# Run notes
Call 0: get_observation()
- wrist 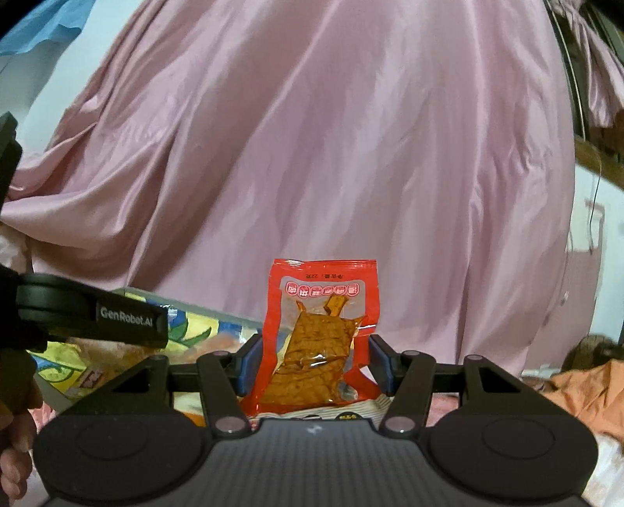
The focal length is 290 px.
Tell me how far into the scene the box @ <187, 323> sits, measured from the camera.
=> 36.4 centimeters
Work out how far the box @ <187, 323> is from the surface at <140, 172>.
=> 25.7 centimeters
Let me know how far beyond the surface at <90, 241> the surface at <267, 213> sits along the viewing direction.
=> 13.7 centimeters
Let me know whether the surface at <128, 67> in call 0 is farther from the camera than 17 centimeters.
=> yes
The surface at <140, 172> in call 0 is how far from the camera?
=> 38.6 centimeters
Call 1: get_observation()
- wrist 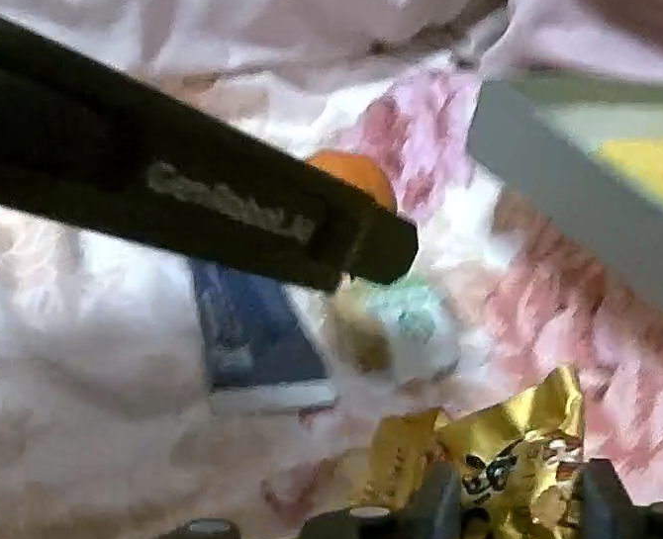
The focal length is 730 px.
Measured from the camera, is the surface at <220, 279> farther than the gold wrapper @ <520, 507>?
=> yes
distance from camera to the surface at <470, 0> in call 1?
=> 48.8 centimeters
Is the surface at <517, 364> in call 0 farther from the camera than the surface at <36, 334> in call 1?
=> yes
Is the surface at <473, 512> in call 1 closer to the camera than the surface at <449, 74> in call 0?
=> yes
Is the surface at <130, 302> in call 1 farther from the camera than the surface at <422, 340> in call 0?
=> no
